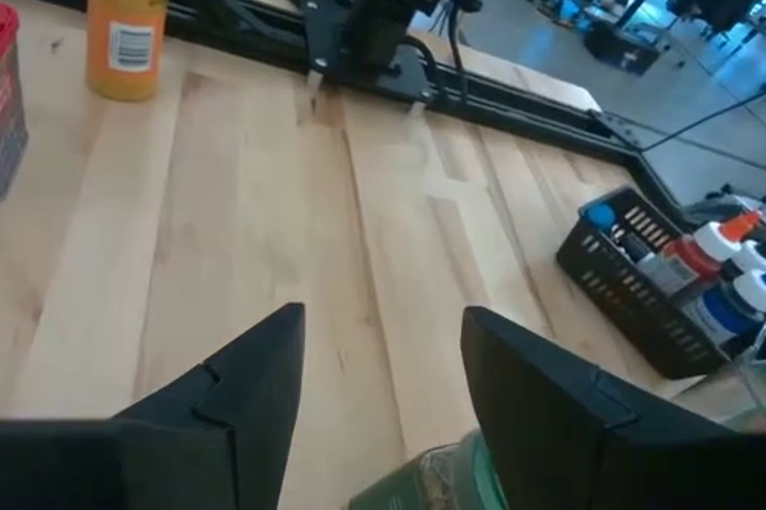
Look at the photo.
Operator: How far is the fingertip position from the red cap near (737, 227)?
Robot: 361 mm
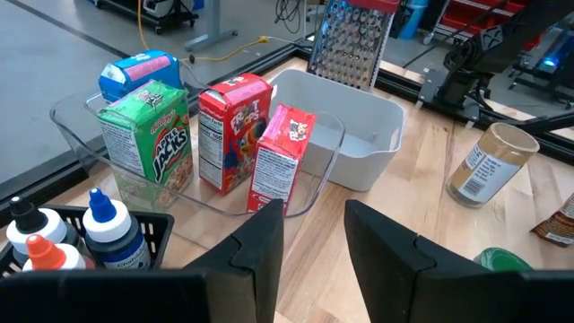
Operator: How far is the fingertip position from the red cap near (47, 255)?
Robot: 159 mm
